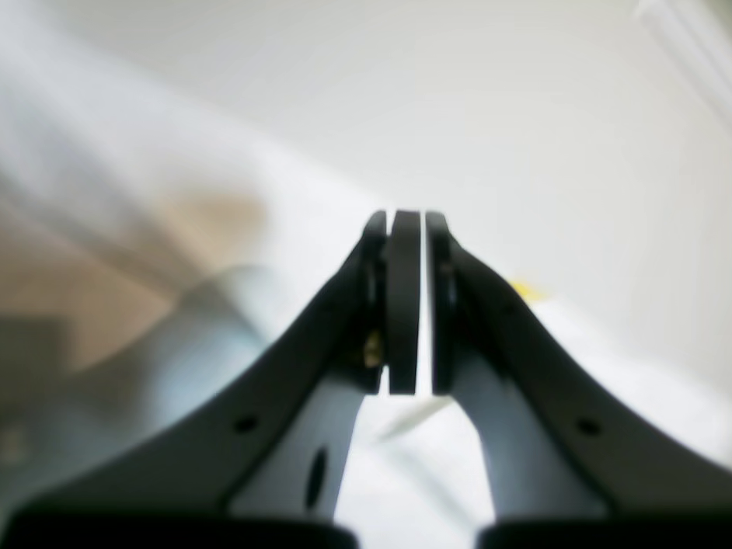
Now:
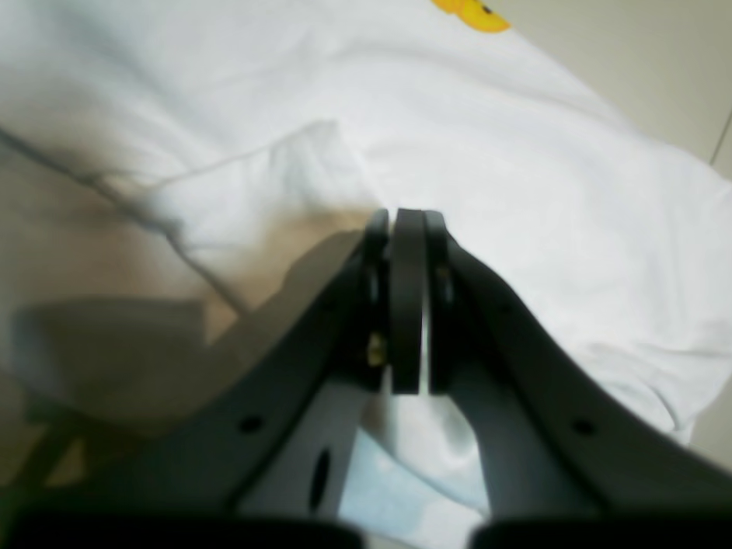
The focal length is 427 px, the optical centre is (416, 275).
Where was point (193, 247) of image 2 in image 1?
hidden
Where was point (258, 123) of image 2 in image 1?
hidden
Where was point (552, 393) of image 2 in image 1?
on the gripper
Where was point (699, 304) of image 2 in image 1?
hidden
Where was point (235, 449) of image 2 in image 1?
on the gripper
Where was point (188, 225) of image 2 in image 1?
hidden
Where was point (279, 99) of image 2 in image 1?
hidden
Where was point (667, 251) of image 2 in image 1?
hidden
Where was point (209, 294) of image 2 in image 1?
hidden
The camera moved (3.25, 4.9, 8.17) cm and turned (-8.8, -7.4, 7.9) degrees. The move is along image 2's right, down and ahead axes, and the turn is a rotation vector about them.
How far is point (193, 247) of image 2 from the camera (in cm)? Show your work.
In image 1: hidden, so can't triangulate
Estimated depth ≈ 13.4 cm
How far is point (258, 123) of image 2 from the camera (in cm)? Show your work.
In image 1: hidden, so can't triangulate
Estimated depth ≈ 13.9 cm
